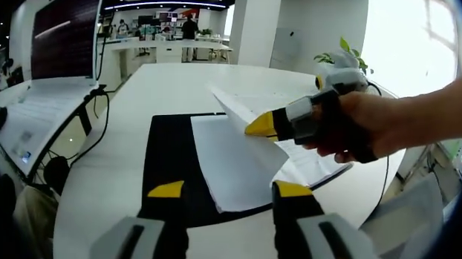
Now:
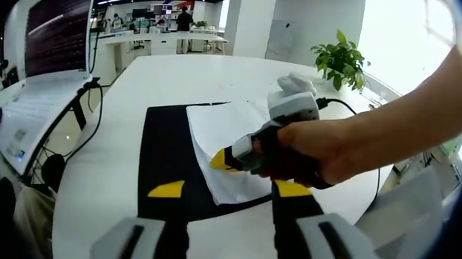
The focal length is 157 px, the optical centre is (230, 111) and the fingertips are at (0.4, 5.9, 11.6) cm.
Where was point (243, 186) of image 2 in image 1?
[245, 195]
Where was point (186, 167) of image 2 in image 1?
[189, 175]
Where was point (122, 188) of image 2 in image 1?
[126, 192]
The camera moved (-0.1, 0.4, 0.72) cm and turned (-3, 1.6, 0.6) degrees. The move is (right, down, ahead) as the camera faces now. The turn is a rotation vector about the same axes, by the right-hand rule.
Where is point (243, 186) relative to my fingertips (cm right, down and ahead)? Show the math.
Same point in image 1: (245, 195)
Lens distortion: too large to triangulate
Depth ≈ 23.5 cm
Right of the camera ≈ 2.2 cm
Down from the camera ≈ 12.4 cm
Offset = (right, down, depth) − fingertips = (2.2, 12.4, 23.5) − (0.4, 5.9, 11.6) = (1.8, 6.5, 11.9) cm
Is that point where the fingertips would close? no
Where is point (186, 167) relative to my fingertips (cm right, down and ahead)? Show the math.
Same point in image 1: (189, 175)
Lens distortion: small
With the camera's turn undone = (189, 175) rotated by (3, -1.6, -0.6) degrees = (186, 166)
Shift in y = 166 − 167 = -1 px, too small to triangulate
Depth ≈ 25.7 cm
Right of the camera ≈ -7.8 cm
Down from the camera ≈ 9.9 cm
Offset = (right, down, depth) − fingertips = (-7.8, 9.9, 25.7) − (0.4, 5.9, 11.6) = (-8.2, 4.0, 14.1) cm
Is that point where the fingertips would close? no
